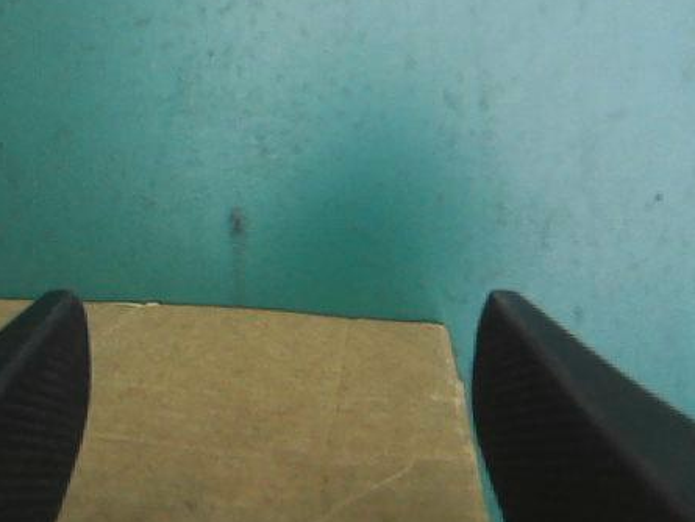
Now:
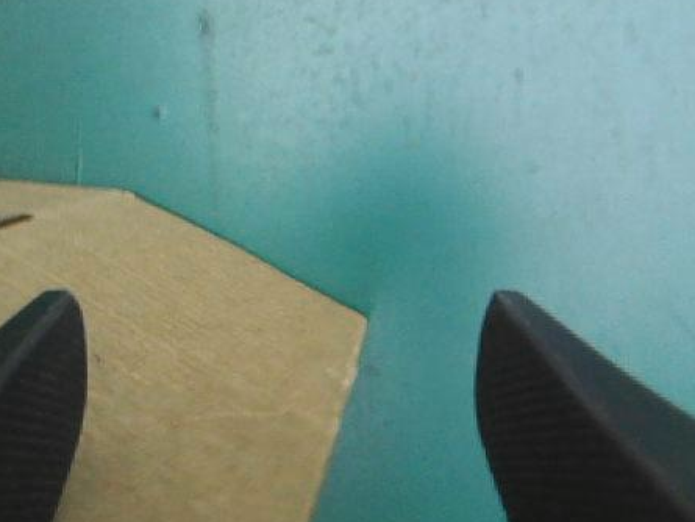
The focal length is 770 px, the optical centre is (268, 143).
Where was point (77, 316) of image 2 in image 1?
on the gripper
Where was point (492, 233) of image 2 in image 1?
hidden
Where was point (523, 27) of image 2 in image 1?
[577, 267]
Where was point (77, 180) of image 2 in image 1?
hidden
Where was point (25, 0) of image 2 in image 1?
[37, 186]
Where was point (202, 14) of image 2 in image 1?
[230, 218]
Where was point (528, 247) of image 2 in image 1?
hidden
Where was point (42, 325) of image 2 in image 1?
on the gripper
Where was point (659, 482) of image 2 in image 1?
on the gripper
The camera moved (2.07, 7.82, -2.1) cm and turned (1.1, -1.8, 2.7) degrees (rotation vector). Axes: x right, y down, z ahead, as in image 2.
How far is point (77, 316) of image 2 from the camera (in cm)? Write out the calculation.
Same point in image 1: it moves with the camera, so can't triangulate
Depth: about 11.7 cm
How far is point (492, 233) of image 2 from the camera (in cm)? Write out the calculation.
Same point in image 1: hidden, so can't triangulate
Depth: about 26.4 cm
